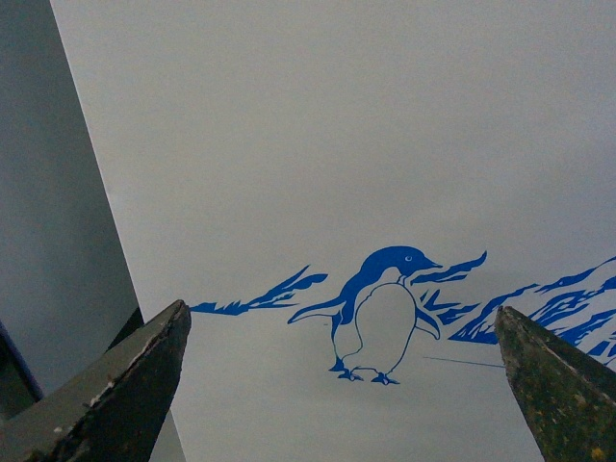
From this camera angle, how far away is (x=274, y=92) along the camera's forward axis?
202 millimetres

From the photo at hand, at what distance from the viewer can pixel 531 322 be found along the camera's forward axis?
0.296 feet

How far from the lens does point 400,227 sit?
230 millimetres

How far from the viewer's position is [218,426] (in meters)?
0.365

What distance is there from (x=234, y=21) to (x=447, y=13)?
3.99 inches

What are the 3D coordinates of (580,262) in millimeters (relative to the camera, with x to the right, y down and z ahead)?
(163, 15, 226)

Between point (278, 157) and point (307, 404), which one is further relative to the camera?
point (307, 404)

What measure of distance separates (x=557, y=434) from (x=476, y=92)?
161 millimetres

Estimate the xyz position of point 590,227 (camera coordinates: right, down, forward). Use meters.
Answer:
(0.161, -0.005, 0.216)

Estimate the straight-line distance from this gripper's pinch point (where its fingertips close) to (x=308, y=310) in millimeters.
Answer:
173

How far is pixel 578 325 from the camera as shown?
24.8 cm

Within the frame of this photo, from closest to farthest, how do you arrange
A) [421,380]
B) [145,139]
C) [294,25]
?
[294,25], [145,139], [421,380]

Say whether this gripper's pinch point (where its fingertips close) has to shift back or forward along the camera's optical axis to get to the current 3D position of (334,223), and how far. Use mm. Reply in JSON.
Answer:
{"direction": "forward", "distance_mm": 133}

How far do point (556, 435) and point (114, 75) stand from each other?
241 mm

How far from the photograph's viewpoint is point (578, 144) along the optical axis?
0.195 m

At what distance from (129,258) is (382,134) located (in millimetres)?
193

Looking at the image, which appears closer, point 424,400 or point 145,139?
point 145,139

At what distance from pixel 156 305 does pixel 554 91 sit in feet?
0.940

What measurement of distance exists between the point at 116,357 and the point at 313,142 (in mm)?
162

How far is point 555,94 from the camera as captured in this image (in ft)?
0.608

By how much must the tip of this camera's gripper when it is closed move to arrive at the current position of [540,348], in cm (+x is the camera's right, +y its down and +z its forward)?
(4.2, 0.3, -1.9)

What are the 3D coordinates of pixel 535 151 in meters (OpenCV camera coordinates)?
(0.119, -0.045, 0.199)

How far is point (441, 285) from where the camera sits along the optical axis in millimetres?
246

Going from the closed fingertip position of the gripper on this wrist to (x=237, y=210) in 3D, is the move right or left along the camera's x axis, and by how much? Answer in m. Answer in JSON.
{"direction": "left", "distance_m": 0.053}

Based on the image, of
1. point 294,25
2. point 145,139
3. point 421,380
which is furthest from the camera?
point 421,380

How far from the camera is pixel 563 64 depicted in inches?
7.04

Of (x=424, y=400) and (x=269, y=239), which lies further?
(x=424, y=400)
